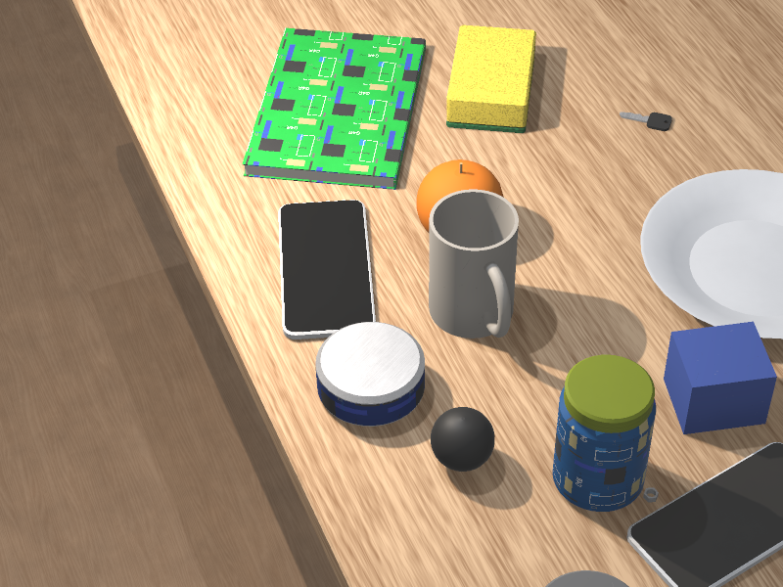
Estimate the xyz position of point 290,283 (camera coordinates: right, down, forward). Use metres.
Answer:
(-0.085, -0.009, 1.328)

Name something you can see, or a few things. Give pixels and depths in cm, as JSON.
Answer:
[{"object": "book", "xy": [337, 109], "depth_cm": 147.4}, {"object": "mug", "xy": [469, 273], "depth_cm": 123.9}]

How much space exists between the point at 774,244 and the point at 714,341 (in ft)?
0.60

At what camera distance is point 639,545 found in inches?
44.92

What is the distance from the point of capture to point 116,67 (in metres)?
1.55

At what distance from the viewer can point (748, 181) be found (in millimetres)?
1389

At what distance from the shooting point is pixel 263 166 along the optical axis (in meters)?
1.42

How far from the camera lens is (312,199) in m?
1.41

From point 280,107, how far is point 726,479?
55.6cm

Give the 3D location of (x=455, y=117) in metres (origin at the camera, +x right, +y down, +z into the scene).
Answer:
(0.059, -0.162, 1.465)

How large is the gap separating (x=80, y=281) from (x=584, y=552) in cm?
143.3

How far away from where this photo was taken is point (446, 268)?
4.086ft

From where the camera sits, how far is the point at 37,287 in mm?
2418

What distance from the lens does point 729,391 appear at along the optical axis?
3.908 feet

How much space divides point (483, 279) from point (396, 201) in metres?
0.19

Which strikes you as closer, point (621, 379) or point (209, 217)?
point (621, 379)

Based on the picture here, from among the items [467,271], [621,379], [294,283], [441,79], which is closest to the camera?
[621,379]

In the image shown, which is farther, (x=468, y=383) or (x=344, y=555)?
(x=468, y=383)
